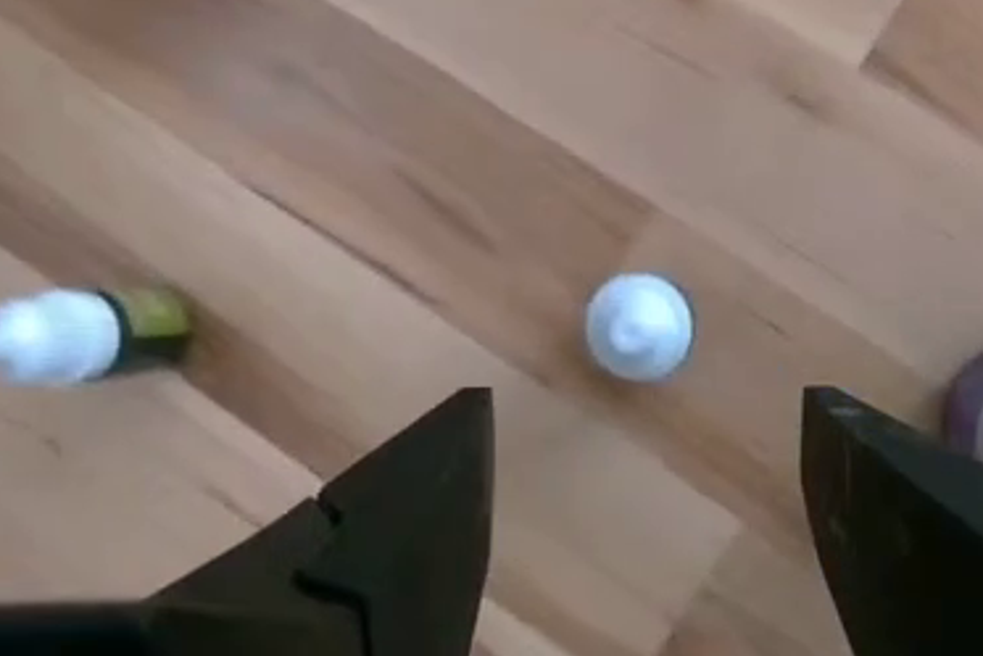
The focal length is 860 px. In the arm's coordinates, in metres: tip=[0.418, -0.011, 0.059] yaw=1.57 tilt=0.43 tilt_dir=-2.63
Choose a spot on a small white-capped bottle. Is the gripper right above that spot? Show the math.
Small white-capped bottle: at (639, 325)
Going straight down, the gripper lands at: (692, 371)
Gap right in the image ≈ -0.005 m
Gap up in the image ≈ 0.011 m
Image right, in the arm's axes = (cos(yaw), sin(yaw)) = (cos(1.57), sin(1.57)) = (0.001, 1.000)
Image up, in the arm's axes = (-sin(yaw), cos(yaw)) = (-1.000, 0.001)
Move = gap right × image right + gap up × image up = -0.005 × (0.001, 1.000) + 0.011 × (-1.000, 0.001) = (-0.011, -0.005) m
New position = tip + move = (0.418, -0.011) + (-0.011, -0.005) = (0.407, -0.016) m
Length of the move = √((-0.011)² + (-0.005)²) = 0.012 m
Lined up (within 0.02 m)? 0.012 < 0.02, so yes
